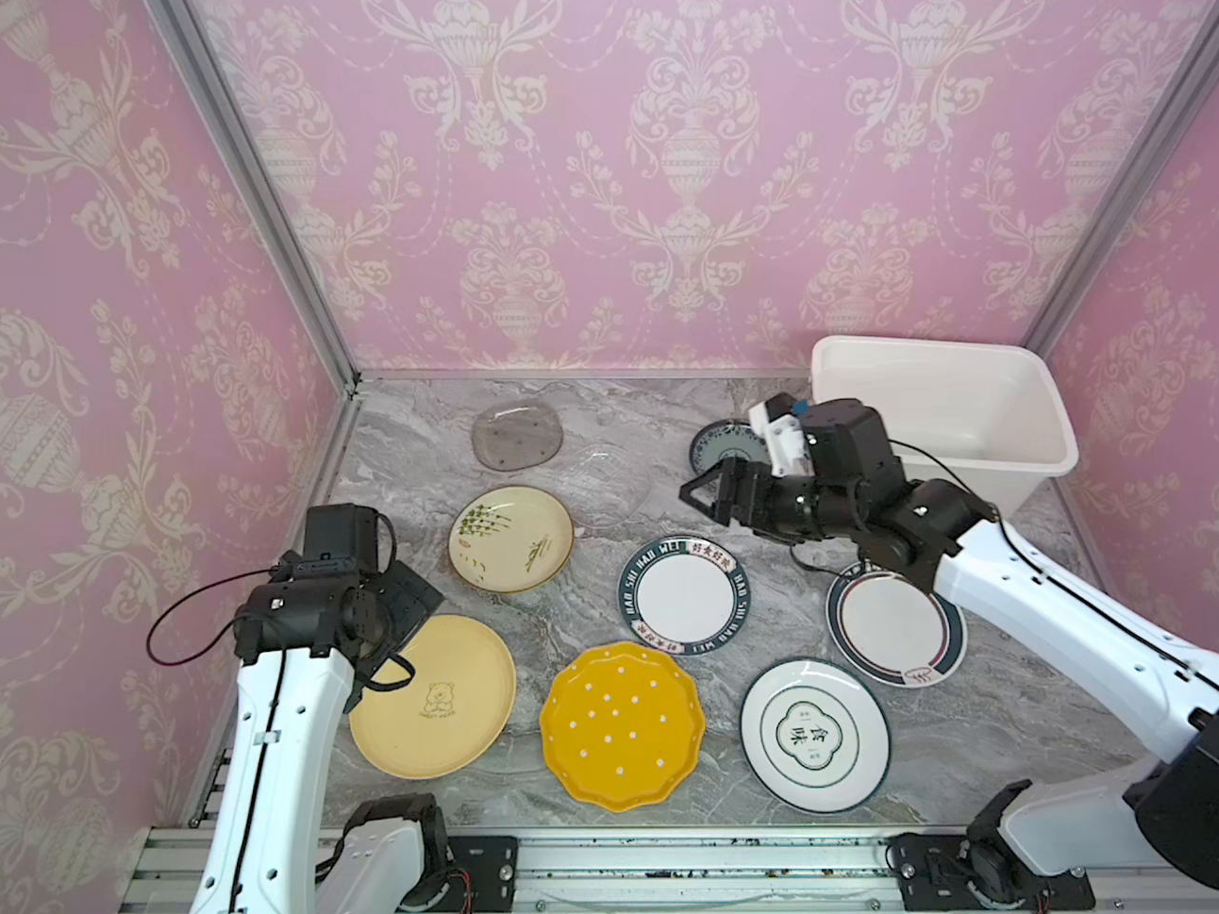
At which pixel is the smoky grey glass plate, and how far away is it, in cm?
(510, 436), 115.1 cm
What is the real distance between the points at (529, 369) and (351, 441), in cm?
32.6
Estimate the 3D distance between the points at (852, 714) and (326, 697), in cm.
62.5
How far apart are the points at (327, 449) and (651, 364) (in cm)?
57.9
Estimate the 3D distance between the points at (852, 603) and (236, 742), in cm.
74.8
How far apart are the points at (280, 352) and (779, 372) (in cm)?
82.4
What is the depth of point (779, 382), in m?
1.230
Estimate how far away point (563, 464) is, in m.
1.095
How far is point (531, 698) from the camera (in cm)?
88.0
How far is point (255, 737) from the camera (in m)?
0.448
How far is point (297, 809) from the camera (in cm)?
42.3
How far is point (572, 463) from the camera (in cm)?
111.1
